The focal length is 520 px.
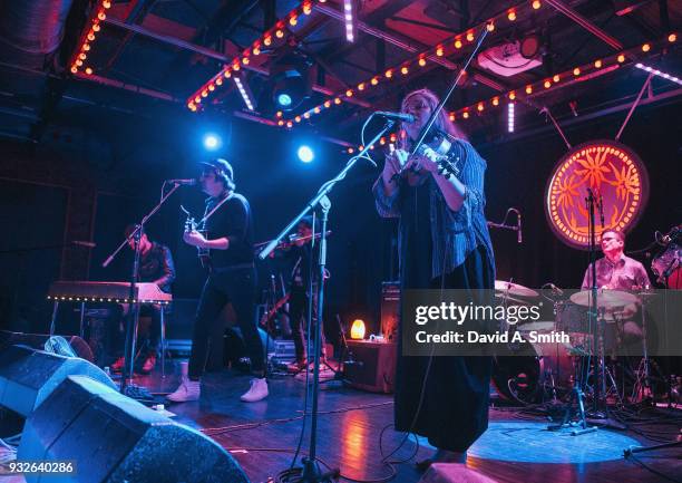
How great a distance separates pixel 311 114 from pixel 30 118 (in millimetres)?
4337

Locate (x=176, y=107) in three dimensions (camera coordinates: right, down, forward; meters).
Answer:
(-2.57, -2.09, 8.05)

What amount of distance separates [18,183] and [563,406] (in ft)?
32.0

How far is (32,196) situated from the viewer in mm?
9750

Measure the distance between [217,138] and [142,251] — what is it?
255cm

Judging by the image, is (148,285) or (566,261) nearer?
(148,285)

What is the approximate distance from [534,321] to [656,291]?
1.63 meters

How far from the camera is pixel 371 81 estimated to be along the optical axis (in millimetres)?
6707

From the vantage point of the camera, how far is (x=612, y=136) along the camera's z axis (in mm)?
6977

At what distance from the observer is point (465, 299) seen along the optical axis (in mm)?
2312

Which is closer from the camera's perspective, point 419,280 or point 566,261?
point 419,280

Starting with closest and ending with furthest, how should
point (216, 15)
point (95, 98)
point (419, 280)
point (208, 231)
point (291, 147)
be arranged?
point (419, 280) → point (208, 231) → point (216, 15) → point (95, 98) → point (291, 147)

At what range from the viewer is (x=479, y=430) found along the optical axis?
2.22m

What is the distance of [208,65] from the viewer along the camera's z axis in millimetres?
8117

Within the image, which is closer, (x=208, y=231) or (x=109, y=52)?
(x=208, y=231)

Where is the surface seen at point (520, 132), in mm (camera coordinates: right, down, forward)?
(2791, -1694, 8000)

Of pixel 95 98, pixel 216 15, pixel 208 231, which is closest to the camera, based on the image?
pixel 208 231

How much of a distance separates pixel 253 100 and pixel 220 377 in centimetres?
391

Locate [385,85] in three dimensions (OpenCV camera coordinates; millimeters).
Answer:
(632, -2240, 7406)

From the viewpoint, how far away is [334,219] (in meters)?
11.5

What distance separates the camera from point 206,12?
6.85 meters

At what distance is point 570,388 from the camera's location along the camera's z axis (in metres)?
5.09

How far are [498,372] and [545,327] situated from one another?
700 millimetres
